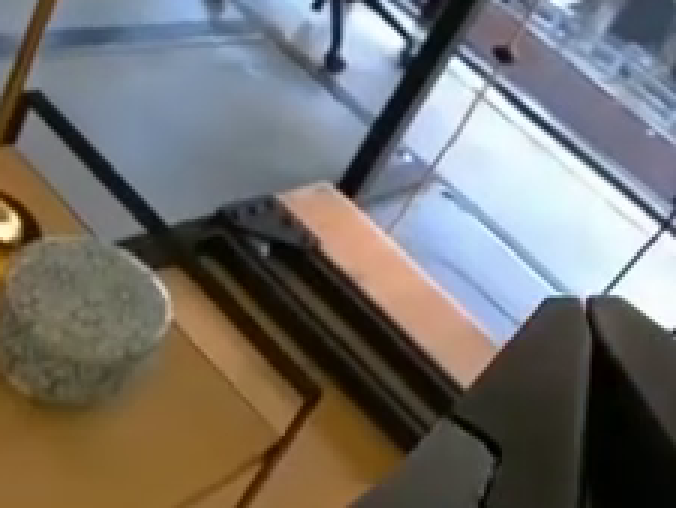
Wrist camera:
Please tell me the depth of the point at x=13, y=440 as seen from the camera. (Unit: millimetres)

Roughly 366 mm.

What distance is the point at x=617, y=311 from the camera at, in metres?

Roughly 0.099 m from the viewpoint.

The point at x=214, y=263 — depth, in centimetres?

Maybe 72.2 cm.

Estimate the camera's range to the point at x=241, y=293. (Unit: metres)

The camera is 0.712 m from the point at x=241, y=293.

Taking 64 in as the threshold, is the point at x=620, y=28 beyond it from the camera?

Yes

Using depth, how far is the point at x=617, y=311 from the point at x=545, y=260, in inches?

It's about 103.2 in.

